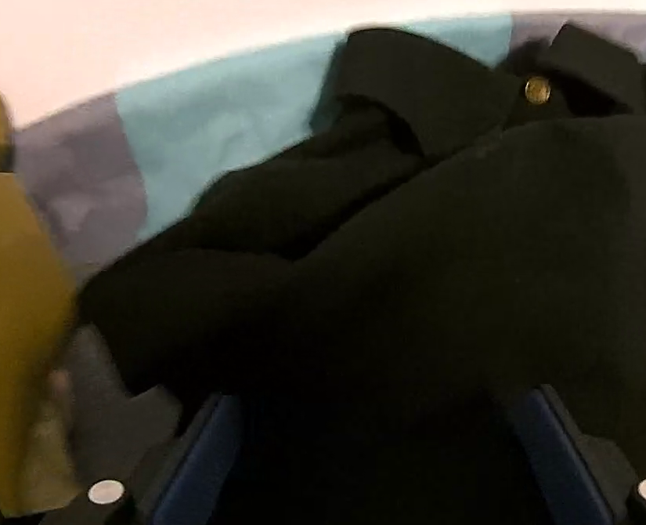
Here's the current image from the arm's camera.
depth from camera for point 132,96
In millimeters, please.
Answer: 219
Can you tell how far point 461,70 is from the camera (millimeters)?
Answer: 198
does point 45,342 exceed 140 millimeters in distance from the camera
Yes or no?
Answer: no
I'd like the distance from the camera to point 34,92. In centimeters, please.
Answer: 20.3
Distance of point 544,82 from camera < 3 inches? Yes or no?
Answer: no
